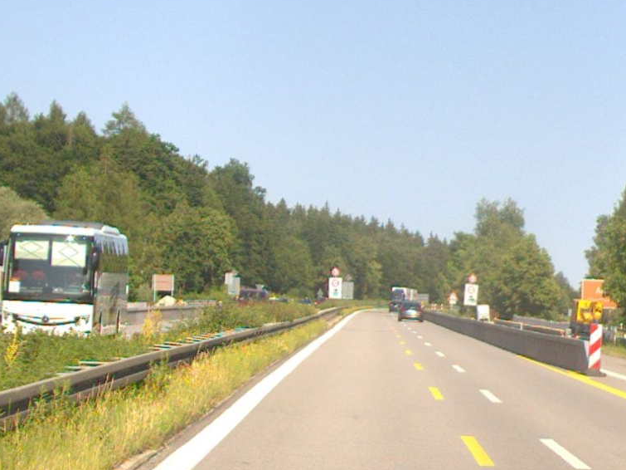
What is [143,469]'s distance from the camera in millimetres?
23469

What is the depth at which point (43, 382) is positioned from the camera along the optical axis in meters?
22.9

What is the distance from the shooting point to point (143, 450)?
24213 millimetres

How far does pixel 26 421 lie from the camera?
19.5 m

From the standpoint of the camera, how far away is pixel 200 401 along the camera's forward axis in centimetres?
3281
